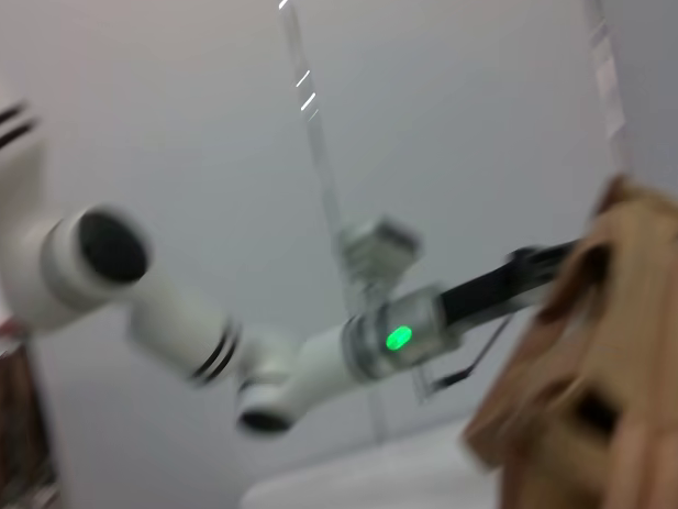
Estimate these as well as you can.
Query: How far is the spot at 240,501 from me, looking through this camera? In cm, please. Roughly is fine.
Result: 86
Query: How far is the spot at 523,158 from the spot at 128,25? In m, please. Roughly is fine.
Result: 0.54
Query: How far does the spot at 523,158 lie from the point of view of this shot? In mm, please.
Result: 919
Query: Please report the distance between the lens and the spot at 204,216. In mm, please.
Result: 855
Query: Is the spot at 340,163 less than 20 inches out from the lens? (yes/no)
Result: no
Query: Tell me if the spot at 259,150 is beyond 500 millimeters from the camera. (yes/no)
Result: yes
